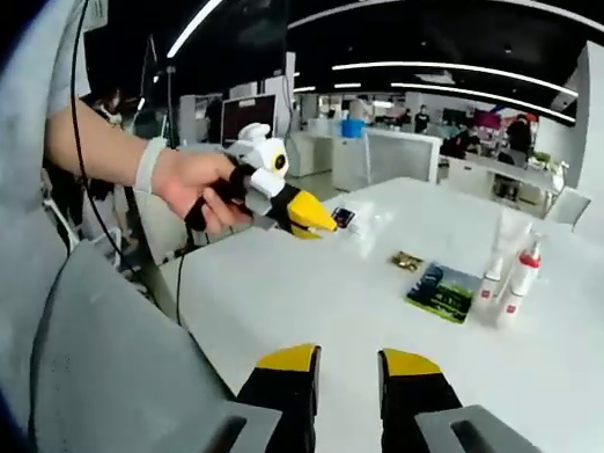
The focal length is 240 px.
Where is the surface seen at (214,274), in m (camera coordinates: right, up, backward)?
(-0.183, -0.095, -0.479)

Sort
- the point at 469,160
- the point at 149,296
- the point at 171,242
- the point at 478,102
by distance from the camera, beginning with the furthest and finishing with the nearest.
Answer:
the point at 478,102, the point at 469,160, the point at 171,242, the point at 149,296

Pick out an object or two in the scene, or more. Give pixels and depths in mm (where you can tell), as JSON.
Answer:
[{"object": "white counter", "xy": [306, 316], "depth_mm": 367}, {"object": "clear pouch", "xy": [363, 226]}]

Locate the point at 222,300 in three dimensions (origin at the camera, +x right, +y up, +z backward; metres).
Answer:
(-0.145, -0.128, -0.407)

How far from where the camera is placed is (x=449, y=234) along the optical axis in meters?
0.589

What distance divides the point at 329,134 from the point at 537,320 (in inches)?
129.77

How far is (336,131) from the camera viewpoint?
318.9 cm

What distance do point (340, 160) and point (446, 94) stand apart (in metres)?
3.547

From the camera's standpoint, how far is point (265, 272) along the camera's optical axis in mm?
476

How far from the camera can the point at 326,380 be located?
0.261 metres

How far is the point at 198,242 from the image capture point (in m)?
1.936

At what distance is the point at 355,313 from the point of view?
14.43 inches

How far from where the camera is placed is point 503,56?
7.275 feet

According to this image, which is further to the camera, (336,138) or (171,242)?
(336,138)

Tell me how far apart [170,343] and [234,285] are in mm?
186

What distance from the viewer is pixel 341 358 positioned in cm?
29.1

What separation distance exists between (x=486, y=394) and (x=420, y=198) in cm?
78.5

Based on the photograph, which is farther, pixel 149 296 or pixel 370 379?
pixel 149 296
